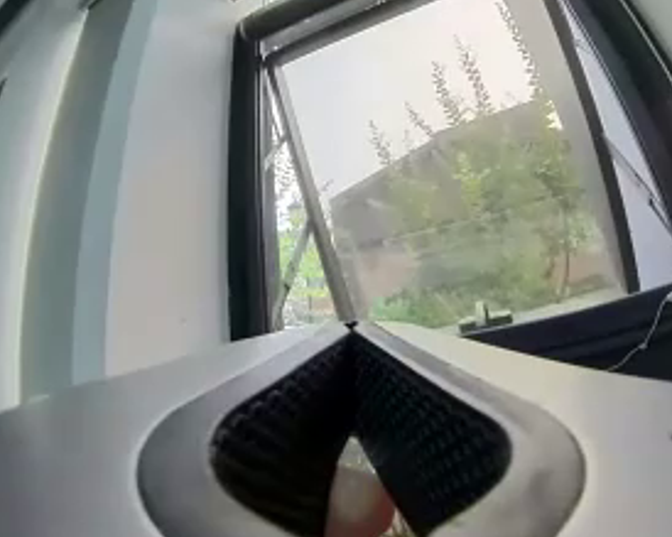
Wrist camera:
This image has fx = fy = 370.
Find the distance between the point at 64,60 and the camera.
1.111m
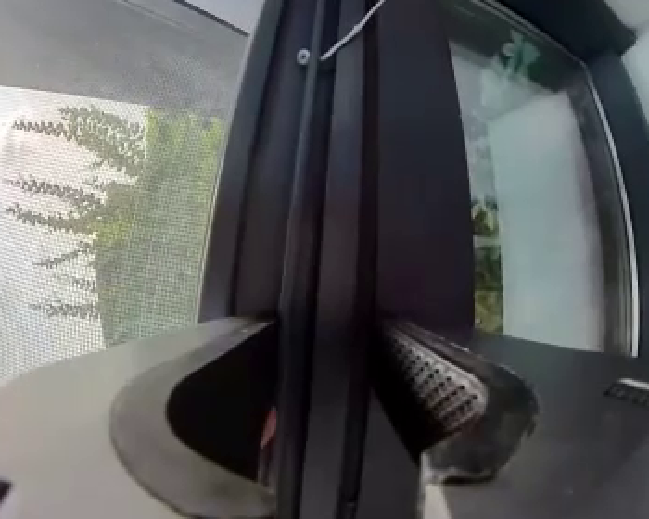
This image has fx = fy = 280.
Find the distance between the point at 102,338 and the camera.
0.357m
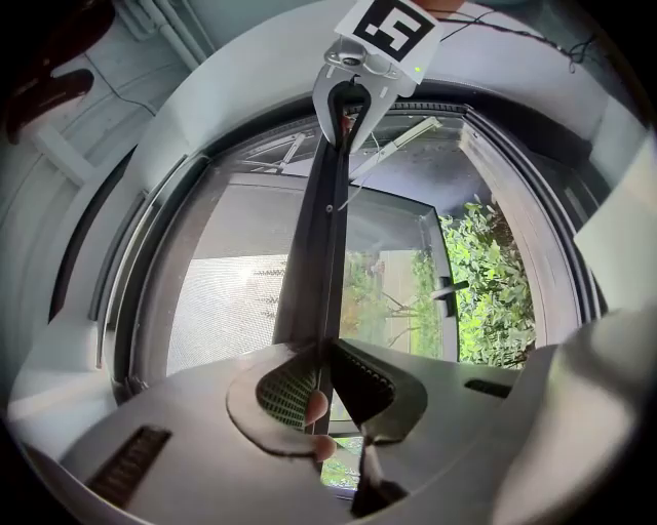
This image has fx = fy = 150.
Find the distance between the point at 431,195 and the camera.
0.533m
